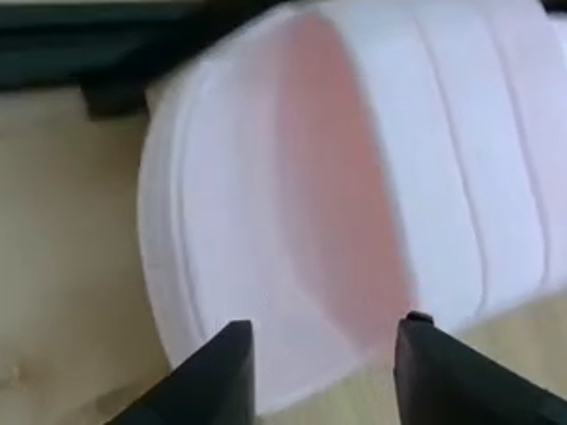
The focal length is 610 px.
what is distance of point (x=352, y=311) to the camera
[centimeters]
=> The distance from the camera to point (x=352, y=311) is 16 cm.
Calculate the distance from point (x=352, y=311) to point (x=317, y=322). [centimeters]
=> The distance of point (x=352, y=311) from point (x=317, y=322) is about 1 cm.
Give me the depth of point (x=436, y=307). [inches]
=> Point (x=436, y=307) lies at roughly 6 in from the camera.
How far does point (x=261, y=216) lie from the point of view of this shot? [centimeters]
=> Point (x=261, y=216) appears at a camera distance of 15 cm.
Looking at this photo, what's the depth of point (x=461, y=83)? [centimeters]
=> The camera sees point (x=461, y=83) at a depth of 15 cm.
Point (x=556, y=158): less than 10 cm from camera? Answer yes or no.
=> no
